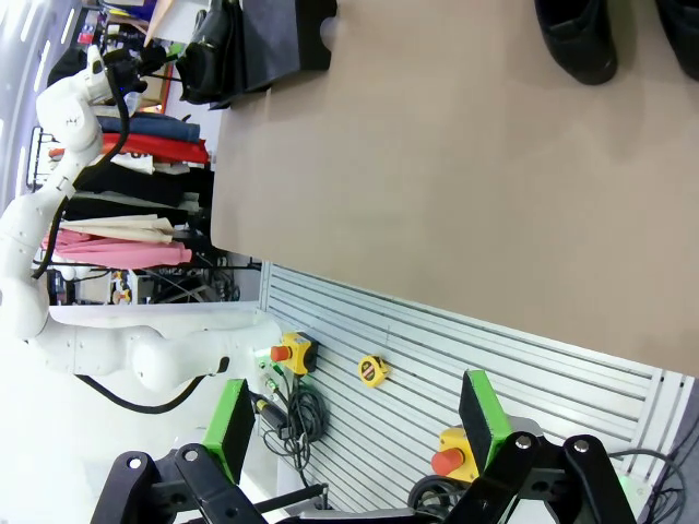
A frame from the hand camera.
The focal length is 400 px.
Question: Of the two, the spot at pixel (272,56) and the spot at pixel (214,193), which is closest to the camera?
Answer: The spot at pixel (272,56)

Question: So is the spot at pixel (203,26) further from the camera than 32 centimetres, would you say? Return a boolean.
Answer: True

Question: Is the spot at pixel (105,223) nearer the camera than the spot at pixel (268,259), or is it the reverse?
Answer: The spot at pixel (268,259)

